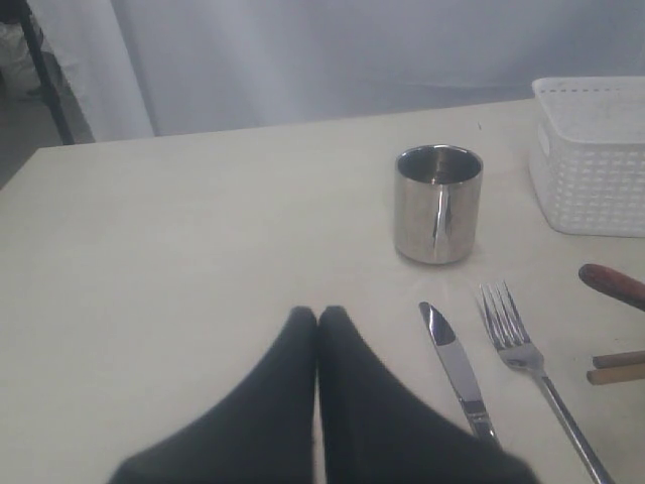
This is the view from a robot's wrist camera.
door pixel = Door not found.
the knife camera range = 0.328m.
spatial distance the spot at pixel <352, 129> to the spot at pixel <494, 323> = 0.377m.
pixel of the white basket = <592, 153>
